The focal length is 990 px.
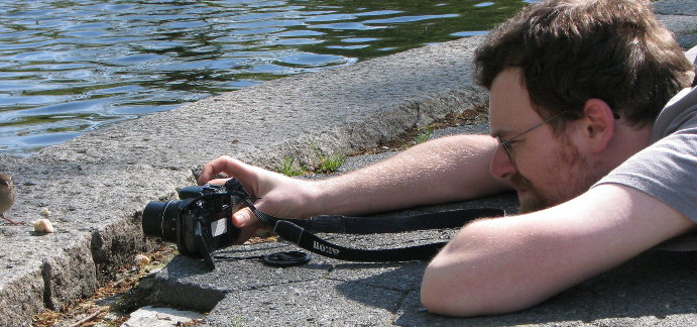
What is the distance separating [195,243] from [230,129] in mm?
1494

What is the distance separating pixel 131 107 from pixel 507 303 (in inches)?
161

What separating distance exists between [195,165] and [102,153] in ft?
1.70

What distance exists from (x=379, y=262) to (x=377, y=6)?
22.9ft

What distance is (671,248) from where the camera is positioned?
234 cm

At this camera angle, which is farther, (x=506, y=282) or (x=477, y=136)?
(x=477, y=136)

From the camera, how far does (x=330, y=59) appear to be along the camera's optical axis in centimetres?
711

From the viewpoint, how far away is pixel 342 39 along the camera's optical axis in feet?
25.8

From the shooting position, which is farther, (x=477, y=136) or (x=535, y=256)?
(x=477, y=136)

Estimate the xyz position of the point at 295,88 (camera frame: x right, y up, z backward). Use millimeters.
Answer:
(-284, 399, -5261)

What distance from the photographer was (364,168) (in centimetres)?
343

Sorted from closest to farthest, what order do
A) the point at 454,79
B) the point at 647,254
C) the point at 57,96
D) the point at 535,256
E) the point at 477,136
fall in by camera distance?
the point at 535,256 < the point at 647,254 < the point at 477,136 < the point at 454,79 < the point at 57,96

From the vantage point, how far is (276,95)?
201 inches

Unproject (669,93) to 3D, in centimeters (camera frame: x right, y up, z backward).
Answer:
(82, 18, -254)

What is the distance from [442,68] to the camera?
18.3 ft

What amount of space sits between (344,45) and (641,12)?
512cm

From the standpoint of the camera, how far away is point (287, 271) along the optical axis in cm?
286

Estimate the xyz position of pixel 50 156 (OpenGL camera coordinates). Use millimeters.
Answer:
(-1214, 27, -4038)

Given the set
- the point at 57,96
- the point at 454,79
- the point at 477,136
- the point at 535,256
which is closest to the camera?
the point at 535,256

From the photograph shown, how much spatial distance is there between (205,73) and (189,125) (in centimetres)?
241

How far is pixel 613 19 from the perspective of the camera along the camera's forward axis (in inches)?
99.6

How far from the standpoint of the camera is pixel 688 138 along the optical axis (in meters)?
2.21

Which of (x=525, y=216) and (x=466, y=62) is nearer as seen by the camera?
(x=525, y=216)
